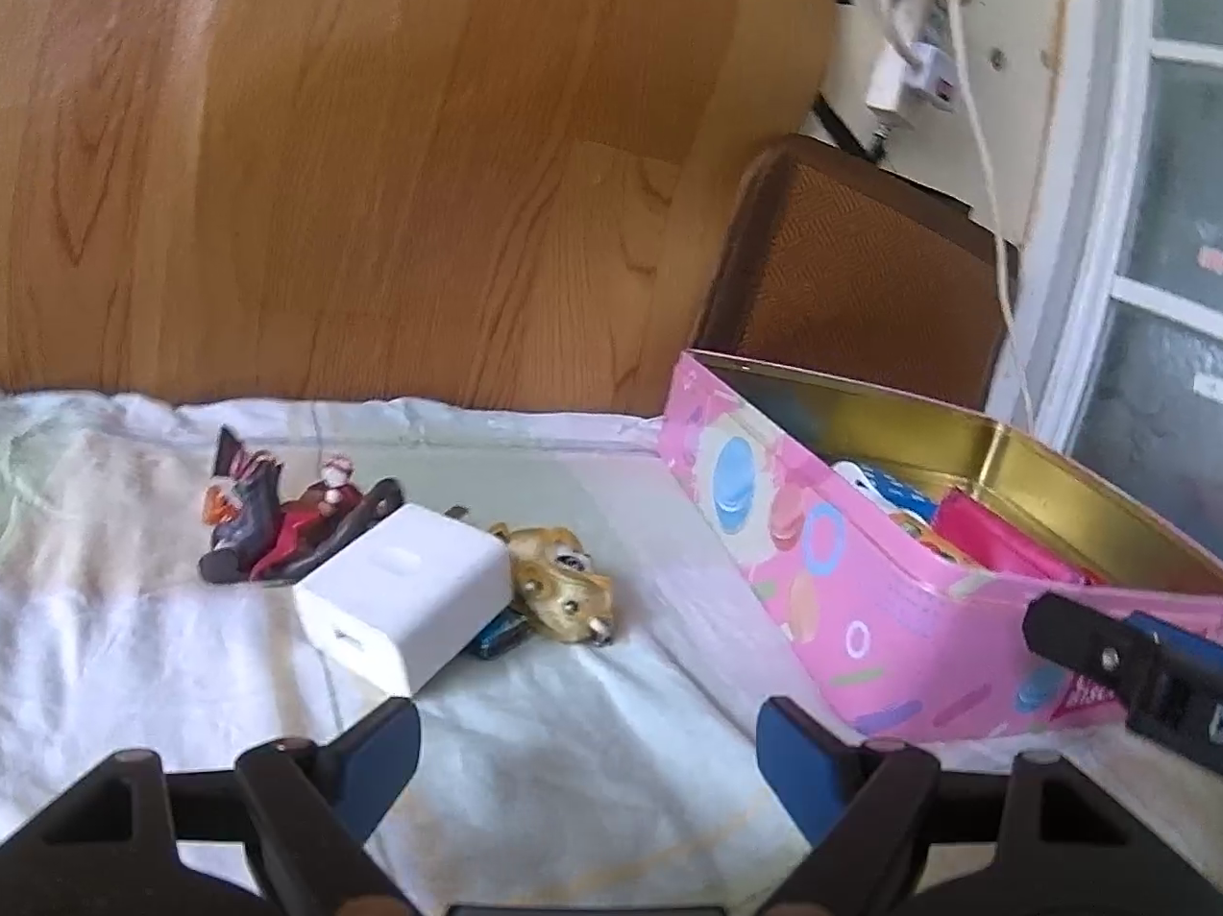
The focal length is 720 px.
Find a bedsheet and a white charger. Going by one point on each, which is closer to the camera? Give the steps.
Bedsheet: at (28, 620), depth ≈ 18.4 cm
White charger: at (412, 590), depth ≈ 20.6 cm
Depths: 18.4 < 20.6
Closer to the camera: bedsheet
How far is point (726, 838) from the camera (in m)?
0.176
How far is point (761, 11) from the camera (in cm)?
39.9
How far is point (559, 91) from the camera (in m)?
0.392
